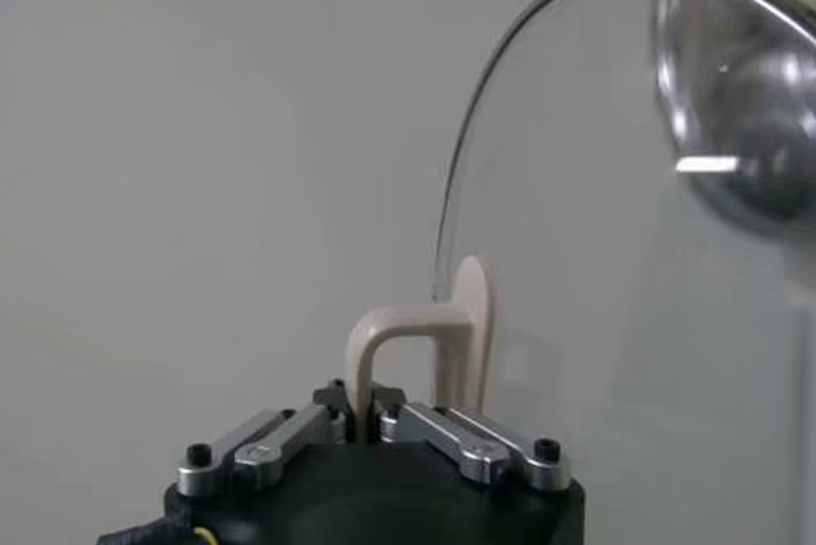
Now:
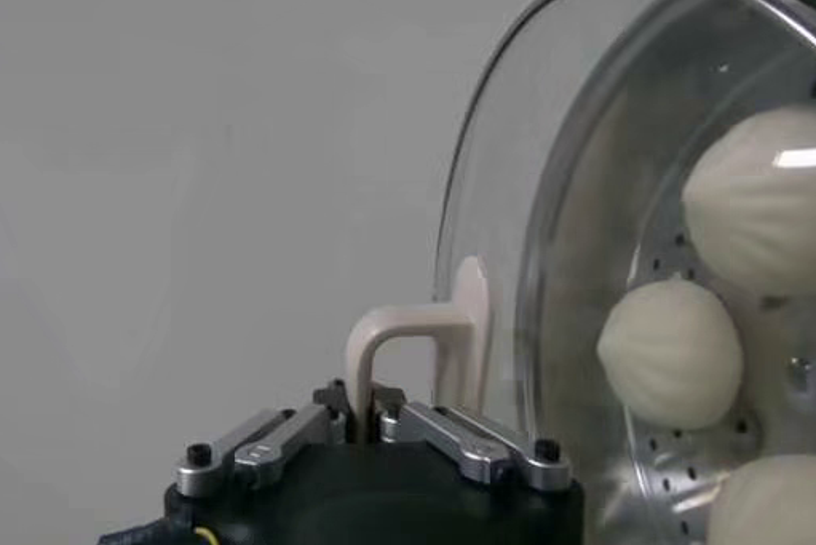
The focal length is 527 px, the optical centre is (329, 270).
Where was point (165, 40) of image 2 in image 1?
out of view
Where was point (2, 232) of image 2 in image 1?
[146, 104]
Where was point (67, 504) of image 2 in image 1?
[215, 352]
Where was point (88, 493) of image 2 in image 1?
[232, 340]
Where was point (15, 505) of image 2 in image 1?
[170, 357]
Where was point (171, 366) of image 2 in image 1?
[300, 208]
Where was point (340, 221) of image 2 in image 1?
[453, 39]
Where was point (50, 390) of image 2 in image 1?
[194, 245]
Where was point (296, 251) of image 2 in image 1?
[411, 77]
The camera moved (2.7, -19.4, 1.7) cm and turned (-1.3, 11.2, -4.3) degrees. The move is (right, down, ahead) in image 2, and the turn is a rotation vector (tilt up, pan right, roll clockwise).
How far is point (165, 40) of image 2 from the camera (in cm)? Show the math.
Same point in image 1: out of view, so can't triangulate
Depth: about 51.9 cm
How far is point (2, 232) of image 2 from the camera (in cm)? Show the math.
Same point in image 1: (146, 104)
Lens distortion: small
With the camera's turn undone = (146, 104) rotated by (1.3, -11.2, 4.3) degrees = (34, 56)
Shift in y = 56 - 232 = -176 px
Pixels from centre = 56 - 270 = -214 px
Depth = (focal length * move down - pixels from centre * move ahead) / shift = (527 * (-19.4) - (-214) * 1.7) / (-176) = (-10223.8 - (-363.8)) / (-176) = -9860 / (-176) = 56.0 cm
